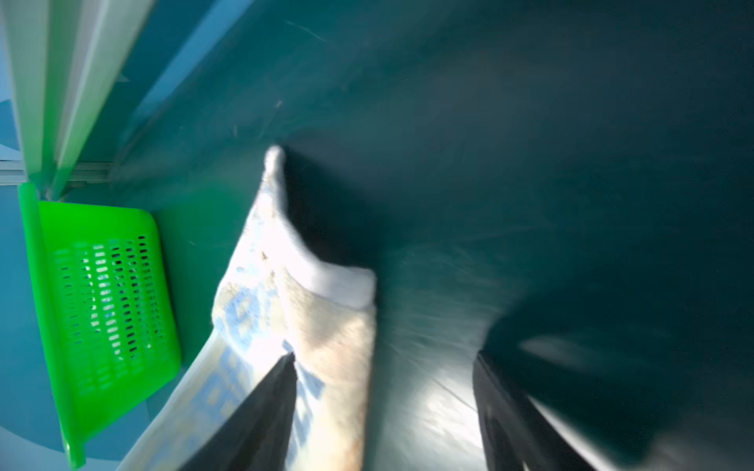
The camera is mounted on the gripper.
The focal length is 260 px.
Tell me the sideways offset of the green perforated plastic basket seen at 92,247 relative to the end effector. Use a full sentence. To line the gripper up with the green perforated plastic basket seen at 92,247, it needs to move 28.3 centimeters to the left.
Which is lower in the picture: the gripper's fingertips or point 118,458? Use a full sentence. In the picture, point 118,458 appears lower than the gripper's fingertips.
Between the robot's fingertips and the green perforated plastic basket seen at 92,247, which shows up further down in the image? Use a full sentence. In the image, the robot's fingertips appear further down.
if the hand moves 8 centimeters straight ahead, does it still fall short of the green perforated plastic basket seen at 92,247 yes
